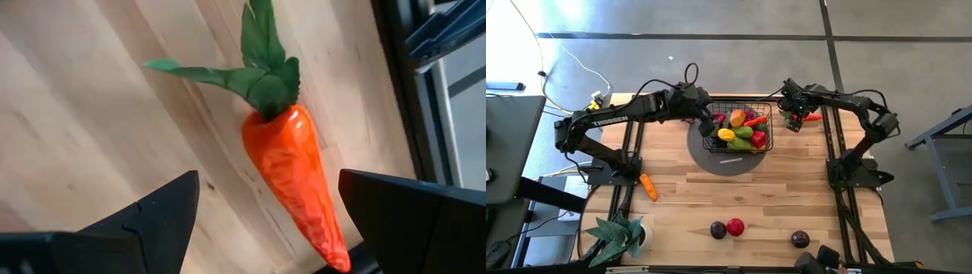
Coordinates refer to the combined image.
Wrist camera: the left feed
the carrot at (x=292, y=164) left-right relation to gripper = right
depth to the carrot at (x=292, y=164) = 131 mm
